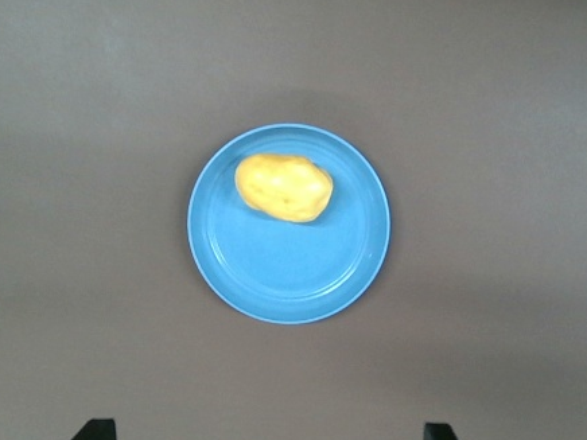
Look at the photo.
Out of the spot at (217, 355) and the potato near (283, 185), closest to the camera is the potato near (283, 185).
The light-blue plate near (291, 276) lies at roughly 53 centimetres from the camera.
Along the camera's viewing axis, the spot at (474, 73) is 51 centimetres out.
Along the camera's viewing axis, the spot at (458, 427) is 55 centimetres out.
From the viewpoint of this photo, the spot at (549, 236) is 52 centimetres away.
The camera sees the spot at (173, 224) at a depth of 54 centimetres.
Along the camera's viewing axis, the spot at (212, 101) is 52 centimetres out.
